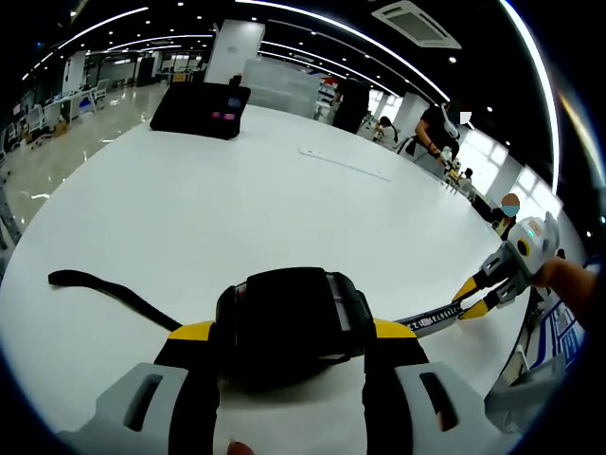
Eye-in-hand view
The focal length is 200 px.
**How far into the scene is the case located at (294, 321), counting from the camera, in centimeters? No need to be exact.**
7

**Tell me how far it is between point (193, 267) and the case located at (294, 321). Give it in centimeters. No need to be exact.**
13

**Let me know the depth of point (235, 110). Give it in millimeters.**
393

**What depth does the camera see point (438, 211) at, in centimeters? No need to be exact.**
55

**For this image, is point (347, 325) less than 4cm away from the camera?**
No

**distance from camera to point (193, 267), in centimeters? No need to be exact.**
16

